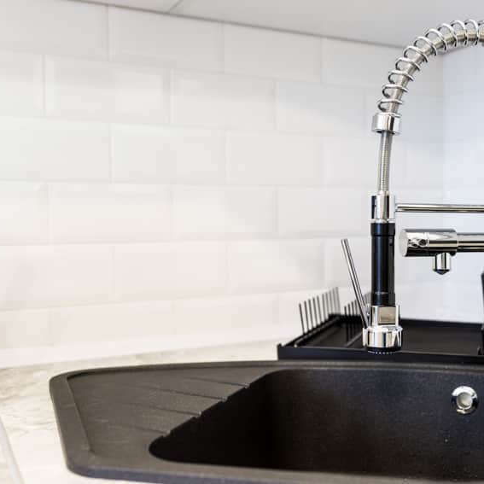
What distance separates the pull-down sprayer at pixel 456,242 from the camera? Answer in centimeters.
Approx. 145.5 centimeters
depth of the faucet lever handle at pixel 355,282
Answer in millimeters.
Approx. 1593 millimeters
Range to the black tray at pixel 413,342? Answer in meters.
Approx. 1.767 meters
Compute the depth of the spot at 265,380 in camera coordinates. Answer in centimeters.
Approx. 158.1 centimeters
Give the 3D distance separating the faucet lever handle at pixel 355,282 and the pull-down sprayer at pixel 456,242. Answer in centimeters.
Approx. 19.7 centimeters
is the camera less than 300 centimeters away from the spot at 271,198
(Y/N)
Y
